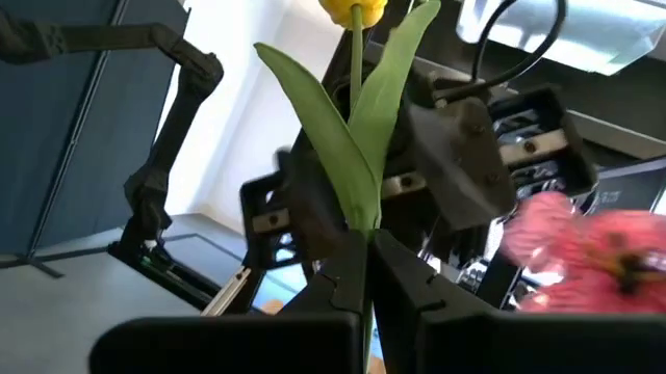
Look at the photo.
Q: Determine the distance from the point at (82, 149) to the point at (610, 198). In metres, please. Use a full sentence.
A: In the real scene, the point at (82, 149) and the point at (610, 198) are separated by 2.41 m, point to point.
Q: distance camera the point at (78, 268)
In metres, please. Use a full sentence.
A: Along the camera's viewing axis, the point at (78, 268) is 1.97 m out.
Q: Give me the range from the camera to the point at (82, 149). In metres, please. Tell me briefly.
A: The depth at the point at (82, 149) is 1.92 m.
Q: Along the viewing direction, how far away is the point at (114, 152)? In metres, please. Use a full sentence.
A: The range from the camera to the point at (114, 152) is 2.17 m.
Q: Is the point at (514, 282) at a shallower depth than the point at (610, 198)?
A: yes
Q: Depth estimate for the point at (54, 140), please. In metres, please. Use a full sentence.
A: By my estimate, the point at (54, 140) is 1.74 m from the camera.
Q: Are the camera and the point at (539, 141) separated by more than 0.26 m?
A: no
